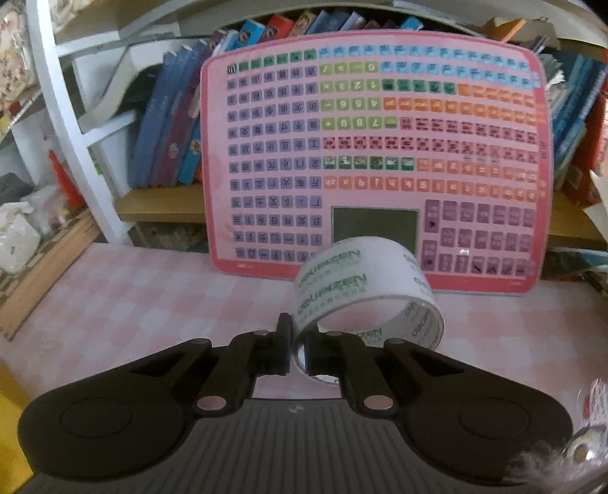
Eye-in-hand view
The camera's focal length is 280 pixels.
What is the depth value of the pink learning tablet located at x=374, y=163? Tell me briefly.
=> Its depth is about 0.206m.
Depth estimate for the low bookshelf located at x=163, y=205, please. Tell me briefly.
=> About 0.352m.
Find the distance between pixel x=138, y=258 and the camera. Tell me briefly.
=> The camera is 0.331m from pixel x=138, y=258.
Which has the lower depth value, pixel x=108, y=117 or pixel x=469, y=133? Tell me briefly.
=> Pretty sure it's pixel x=469, y=133.
Along the viewing direction, how far away is pixel x=357, y=234? Tell me briefly.
=> 0.227m or so.
how far between the low bookshelf located at x=163, y=205 and pixel x=498, y=201
Tell me briefly.
=> 0.381m or so.
What distance is pixel x=498, y=201 from the camera at? Tell me briefly.
=> That's 0.180m.
